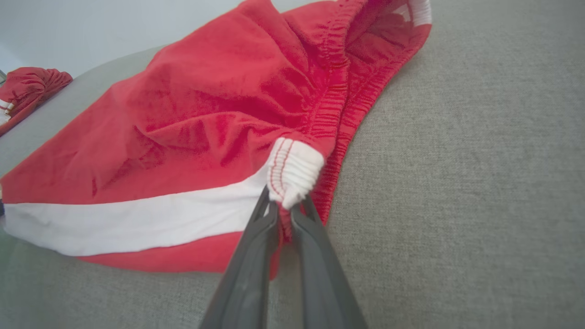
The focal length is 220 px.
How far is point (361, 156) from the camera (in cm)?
13.1
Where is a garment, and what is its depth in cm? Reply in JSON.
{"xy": [219, 110], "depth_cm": 13.8}
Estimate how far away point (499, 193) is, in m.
0.102
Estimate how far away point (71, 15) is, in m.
0.616
